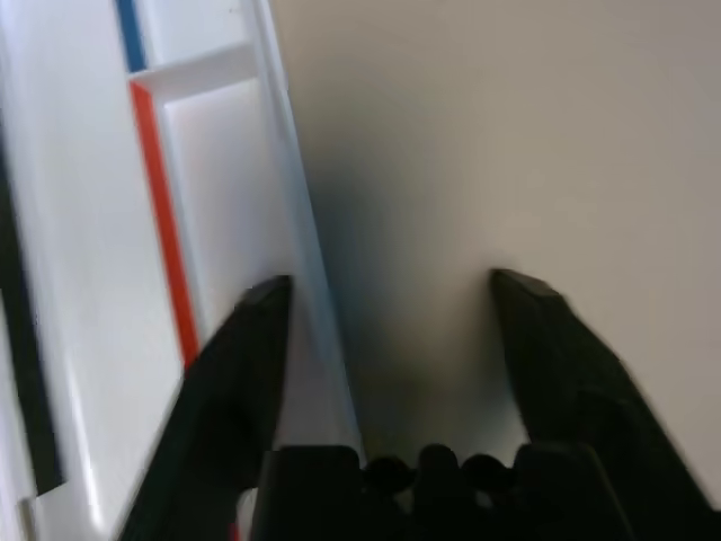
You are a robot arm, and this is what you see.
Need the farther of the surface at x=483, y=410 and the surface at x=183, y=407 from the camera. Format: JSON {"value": "surface at x=483, y=410"}
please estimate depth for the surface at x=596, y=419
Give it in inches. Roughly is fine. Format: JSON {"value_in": 3}
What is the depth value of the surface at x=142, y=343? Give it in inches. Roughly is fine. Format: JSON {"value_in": 5}
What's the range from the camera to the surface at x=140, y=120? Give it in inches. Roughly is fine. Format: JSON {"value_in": 5}
